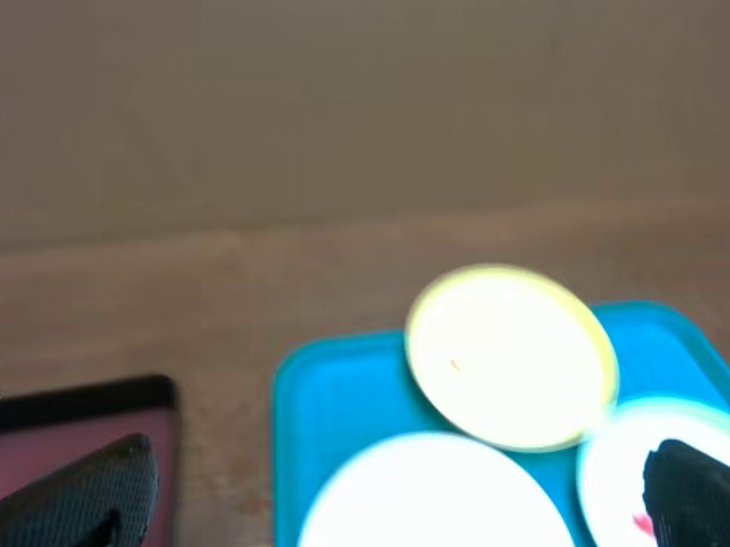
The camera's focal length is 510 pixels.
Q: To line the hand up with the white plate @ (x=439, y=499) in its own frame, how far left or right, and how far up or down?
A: Right by 1.1 in, then down by 9.5 in.
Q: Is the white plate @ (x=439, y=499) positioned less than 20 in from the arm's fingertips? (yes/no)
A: Yes.
